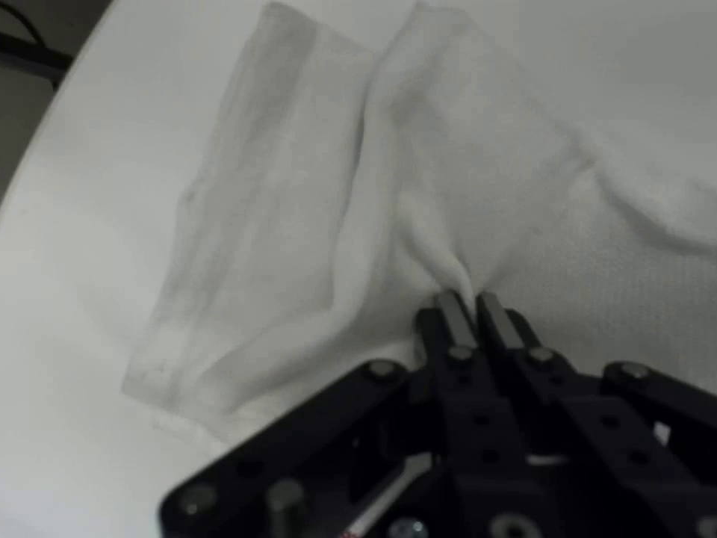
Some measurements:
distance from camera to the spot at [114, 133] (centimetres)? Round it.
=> Approximately 19 centimetres.
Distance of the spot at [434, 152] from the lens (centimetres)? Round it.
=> The spot at [434, 152] sits about 16 centimetres away.
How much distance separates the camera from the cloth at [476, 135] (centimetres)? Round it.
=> Maybe 16 centimetres.
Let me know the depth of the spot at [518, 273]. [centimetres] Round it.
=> Its depth is about 16 centimetres.
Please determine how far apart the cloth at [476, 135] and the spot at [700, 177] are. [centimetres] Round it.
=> 7 centimetres
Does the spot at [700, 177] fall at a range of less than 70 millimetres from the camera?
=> No.
